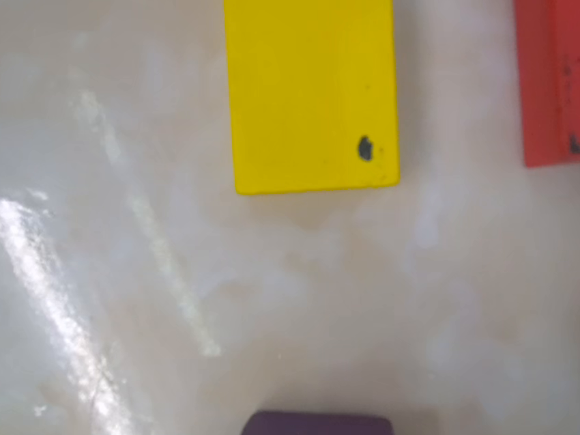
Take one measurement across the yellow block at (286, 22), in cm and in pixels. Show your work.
Actual size: about 2.9 cm
Opposite edges: (226, 26), (391, 16)
Size in pixels = sqrt((391 - 226)^2 + (26 - 16)^2) = 165 px
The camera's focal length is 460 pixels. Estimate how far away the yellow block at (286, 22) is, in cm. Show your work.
Depth = focal length * actual size / size in pixels = 460 * 2.9 / 165 = 8.1 cm
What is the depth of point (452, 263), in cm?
9.7
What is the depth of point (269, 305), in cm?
9.9
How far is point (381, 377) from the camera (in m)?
0.099
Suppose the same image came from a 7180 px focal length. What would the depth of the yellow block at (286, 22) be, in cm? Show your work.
Depth = focal length * actual size / size in pixels = 7180 * 2.9 / 165 = 126.2 cm
